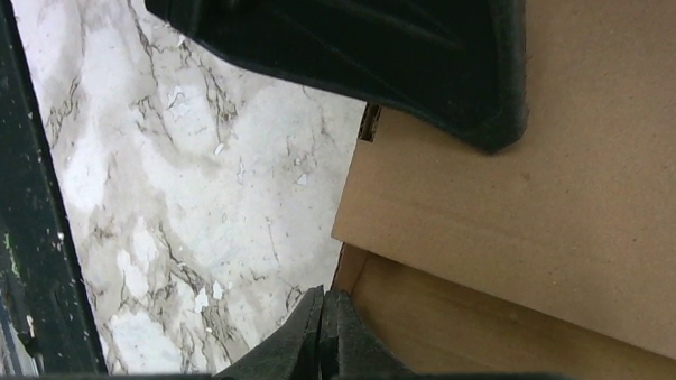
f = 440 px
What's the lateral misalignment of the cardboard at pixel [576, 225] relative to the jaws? 2.6 inches right.
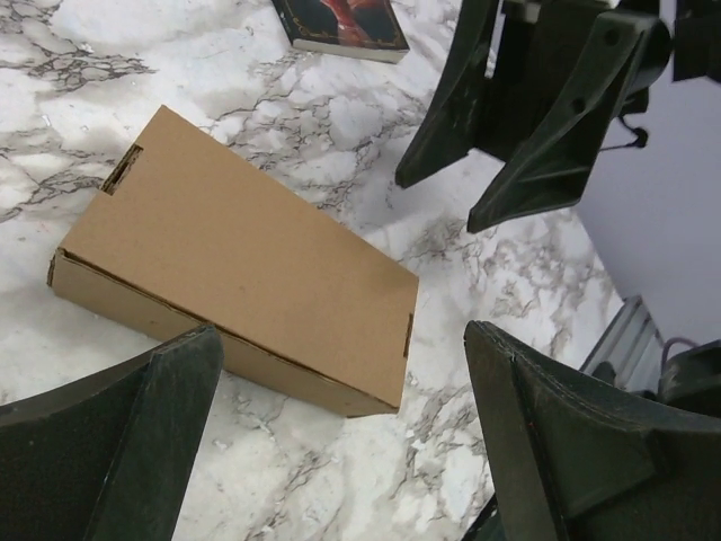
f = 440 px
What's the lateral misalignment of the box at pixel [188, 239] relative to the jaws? 2.9 inches left.
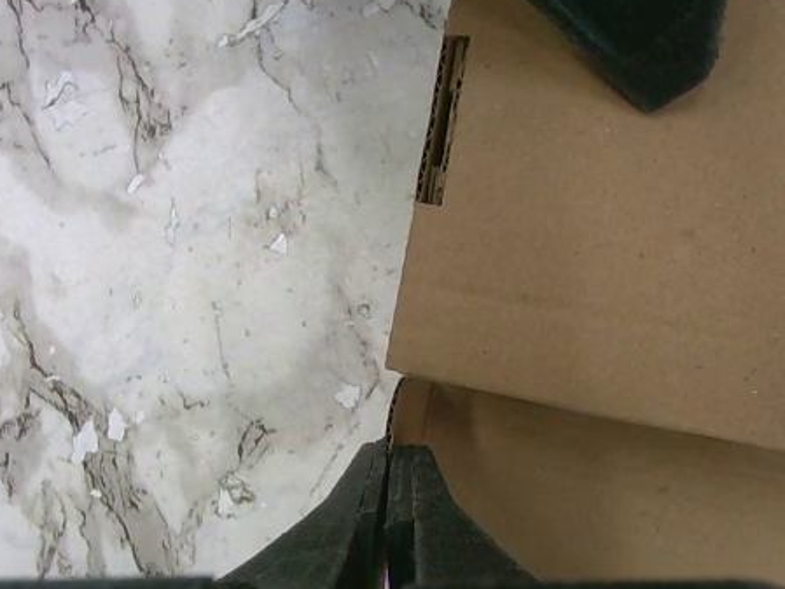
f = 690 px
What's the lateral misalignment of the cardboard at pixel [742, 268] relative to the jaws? 2.4 inches right.
